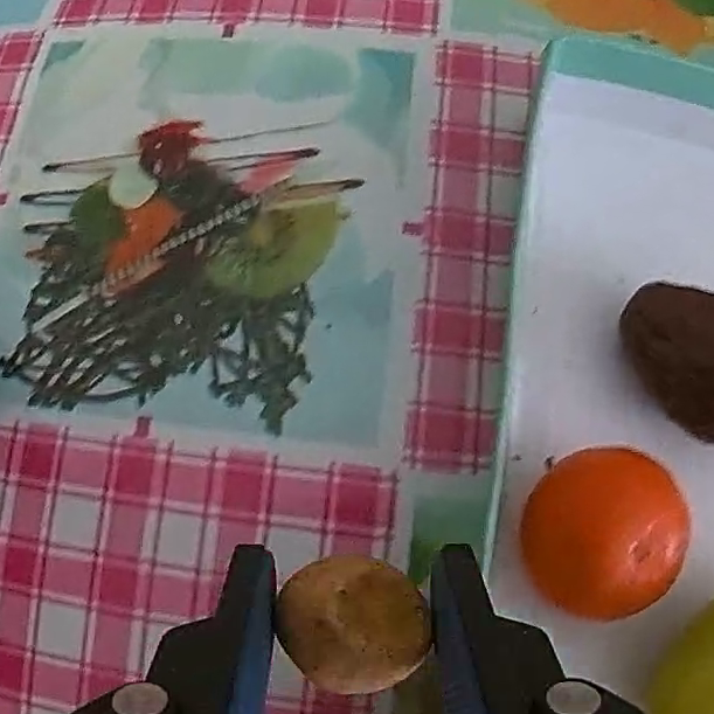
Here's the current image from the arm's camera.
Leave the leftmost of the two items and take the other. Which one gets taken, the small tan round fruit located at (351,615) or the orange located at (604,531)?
the orange
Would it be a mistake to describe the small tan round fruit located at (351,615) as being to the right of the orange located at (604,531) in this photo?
yes
